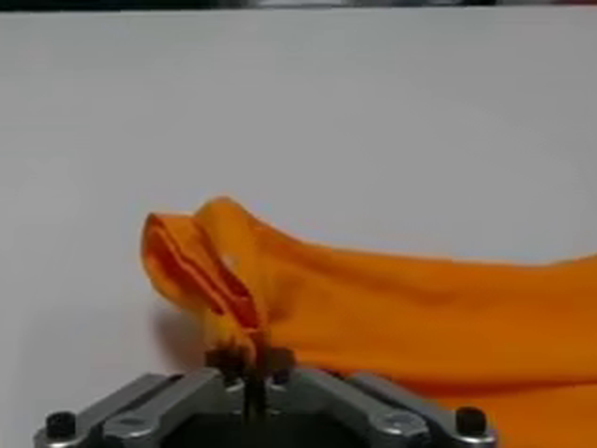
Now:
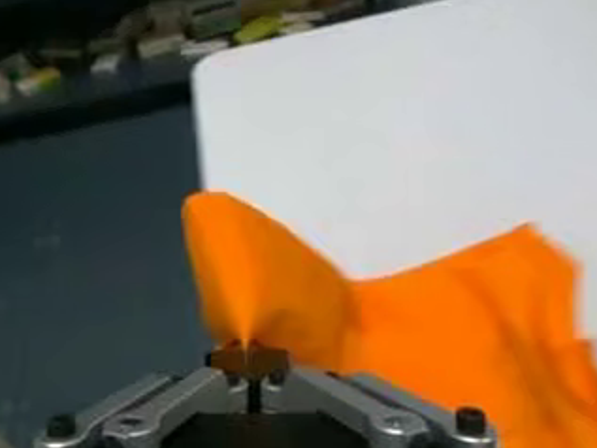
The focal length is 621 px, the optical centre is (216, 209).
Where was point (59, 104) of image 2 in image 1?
out of view
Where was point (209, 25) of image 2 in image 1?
hidden
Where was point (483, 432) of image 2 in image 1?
on the gripper
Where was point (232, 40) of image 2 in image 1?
hidden
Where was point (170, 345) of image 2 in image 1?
out of view
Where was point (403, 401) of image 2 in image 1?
on the gripper
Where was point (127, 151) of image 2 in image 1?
out of view
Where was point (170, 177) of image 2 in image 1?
out of view
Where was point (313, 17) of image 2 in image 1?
hidden
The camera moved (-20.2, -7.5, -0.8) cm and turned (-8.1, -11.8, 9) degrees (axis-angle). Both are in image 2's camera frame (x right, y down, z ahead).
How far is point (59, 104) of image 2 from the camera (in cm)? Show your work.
Same point in image 1: out of view, so can't triangulate
Depth by eye ≈ 184.6 cm
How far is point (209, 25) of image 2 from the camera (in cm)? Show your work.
Same point in image 1: hidden, so can't triangulate
Depth by eye ≈ 187.0 cm
